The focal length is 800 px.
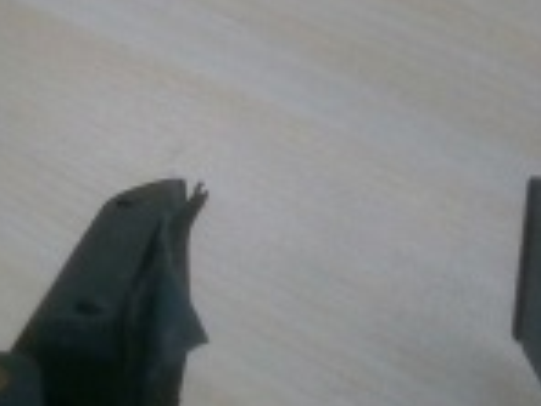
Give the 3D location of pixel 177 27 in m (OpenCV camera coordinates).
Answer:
(-0.021, -0.040, 0.179)

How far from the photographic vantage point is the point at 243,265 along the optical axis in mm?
152

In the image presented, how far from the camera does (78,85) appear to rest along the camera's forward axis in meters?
0.178

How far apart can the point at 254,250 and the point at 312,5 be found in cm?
5.7

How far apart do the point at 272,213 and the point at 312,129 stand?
20 millimetres

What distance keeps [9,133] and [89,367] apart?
11.8 centimetres

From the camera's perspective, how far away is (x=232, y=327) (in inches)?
5.81

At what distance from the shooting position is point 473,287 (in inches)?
5.54

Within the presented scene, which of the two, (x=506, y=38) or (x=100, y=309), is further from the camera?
(x=506, y=38)

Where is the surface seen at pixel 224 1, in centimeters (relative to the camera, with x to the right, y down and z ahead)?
(-1.0, -4.6, 17.9)

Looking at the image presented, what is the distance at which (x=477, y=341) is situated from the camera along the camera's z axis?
0.137 meters

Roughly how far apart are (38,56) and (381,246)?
0.306 ft

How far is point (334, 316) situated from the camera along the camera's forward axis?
14.4 centimetres

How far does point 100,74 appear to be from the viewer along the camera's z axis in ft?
0.584

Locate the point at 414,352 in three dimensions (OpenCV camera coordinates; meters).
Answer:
(0.025, 0.026, 0.139)

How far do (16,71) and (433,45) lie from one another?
95mm

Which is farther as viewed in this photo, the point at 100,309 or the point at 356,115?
the point at 356,115

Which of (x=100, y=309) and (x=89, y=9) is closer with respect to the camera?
(x=100, y=309)

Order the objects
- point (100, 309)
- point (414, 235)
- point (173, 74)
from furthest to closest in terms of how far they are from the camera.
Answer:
point (173, 74) → point (414, 235) → point (100, 309)

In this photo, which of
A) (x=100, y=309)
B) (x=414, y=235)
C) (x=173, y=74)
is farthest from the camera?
(x=173, y=74)

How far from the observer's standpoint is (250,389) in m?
0.142

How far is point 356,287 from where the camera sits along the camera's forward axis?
14.6cm

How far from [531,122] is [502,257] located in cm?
2.8
